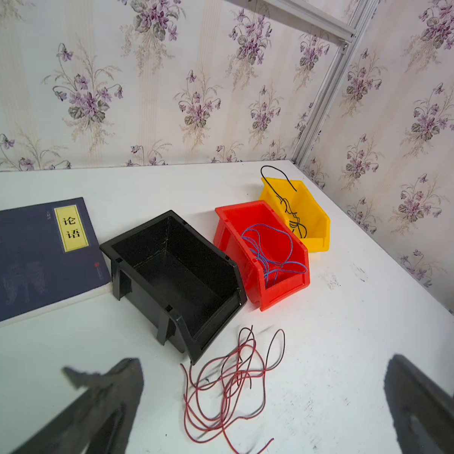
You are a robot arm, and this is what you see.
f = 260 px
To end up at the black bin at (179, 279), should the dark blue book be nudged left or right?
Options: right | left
right
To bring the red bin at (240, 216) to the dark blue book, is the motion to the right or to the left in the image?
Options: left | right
left
